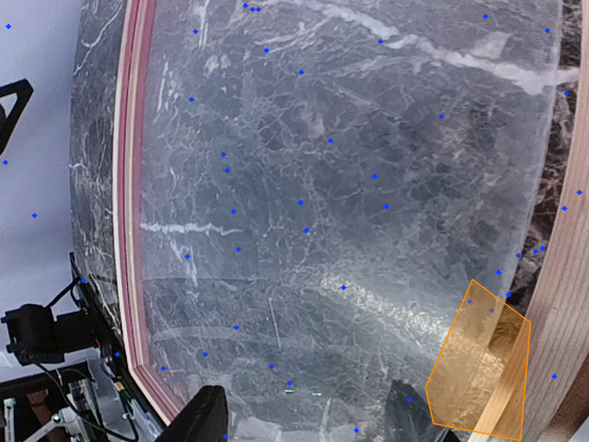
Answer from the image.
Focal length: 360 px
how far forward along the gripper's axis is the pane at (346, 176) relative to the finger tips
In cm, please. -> 6.9
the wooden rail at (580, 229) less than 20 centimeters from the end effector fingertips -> Yes.
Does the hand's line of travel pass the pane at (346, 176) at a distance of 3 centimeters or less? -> No.
